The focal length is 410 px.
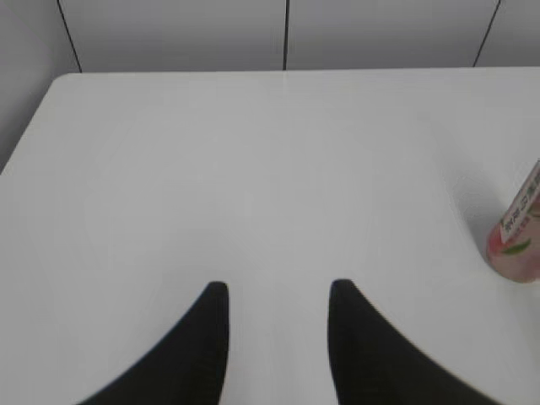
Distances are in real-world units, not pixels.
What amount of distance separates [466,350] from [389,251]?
10.3 cm

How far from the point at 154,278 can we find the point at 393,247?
0.22 m

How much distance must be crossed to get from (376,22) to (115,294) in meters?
0.51

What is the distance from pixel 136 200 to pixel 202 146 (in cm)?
10.6

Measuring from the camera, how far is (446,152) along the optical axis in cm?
49.6

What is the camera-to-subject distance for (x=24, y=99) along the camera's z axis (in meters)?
0.54

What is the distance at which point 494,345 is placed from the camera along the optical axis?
332 mm

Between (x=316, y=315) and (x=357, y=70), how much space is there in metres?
0.41

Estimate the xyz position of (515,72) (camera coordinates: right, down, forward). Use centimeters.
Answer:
(36.8, -17.9, 63.1)

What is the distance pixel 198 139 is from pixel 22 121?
238mm

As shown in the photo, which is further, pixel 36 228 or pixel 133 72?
pixel 133 72

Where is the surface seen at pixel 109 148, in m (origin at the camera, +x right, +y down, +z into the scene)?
(-0.192, -0.050, 0.491)

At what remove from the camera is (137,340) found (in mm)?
332

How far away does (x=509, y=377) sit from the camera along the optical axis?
12.39 inches

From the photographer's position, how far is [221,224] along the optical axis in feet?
1.36

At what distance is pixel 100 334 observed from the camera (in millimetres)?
335

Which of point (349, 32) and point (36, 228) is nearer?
point (36, 228)

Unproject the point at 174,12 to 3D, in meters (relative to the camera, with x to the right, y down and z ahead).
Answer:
(-0.137, -0.251, 0.584)

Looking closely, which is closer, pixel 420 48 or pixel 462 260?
pixel 462 260

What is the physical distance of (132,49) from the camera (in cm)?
61.6

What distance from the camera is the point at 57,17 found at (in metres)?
0.58
